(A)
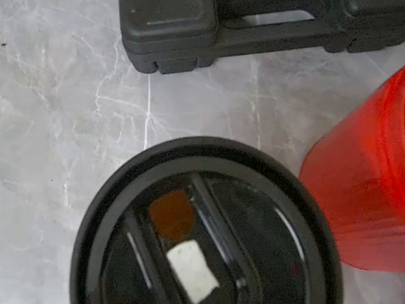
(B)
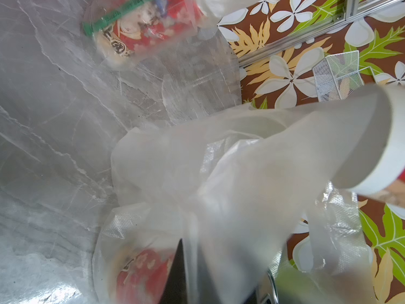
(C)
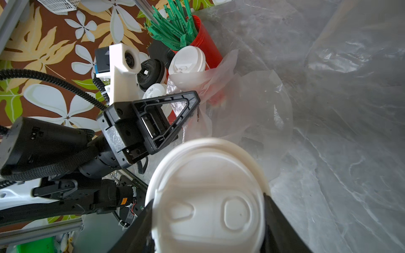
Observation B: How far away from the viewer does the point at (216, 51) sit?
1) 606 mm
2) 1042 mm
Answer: 1
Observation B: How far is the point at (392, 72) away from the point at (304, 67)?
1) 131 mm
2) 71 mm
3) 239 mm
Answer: 3
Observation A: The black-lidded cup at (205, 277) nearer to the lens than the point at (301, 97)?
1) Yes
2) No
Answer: 1
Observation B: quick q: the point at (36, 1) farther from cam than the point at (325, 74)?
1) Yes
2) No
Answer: 2
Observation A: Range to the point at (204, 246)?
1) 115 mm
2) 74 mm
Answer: 1
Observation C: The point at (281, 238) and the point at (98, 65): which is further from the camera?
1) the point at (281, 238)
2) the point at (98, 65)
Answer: 2
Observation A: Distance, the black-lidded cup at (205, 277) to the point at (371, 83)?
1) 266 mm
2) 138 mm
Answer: 1
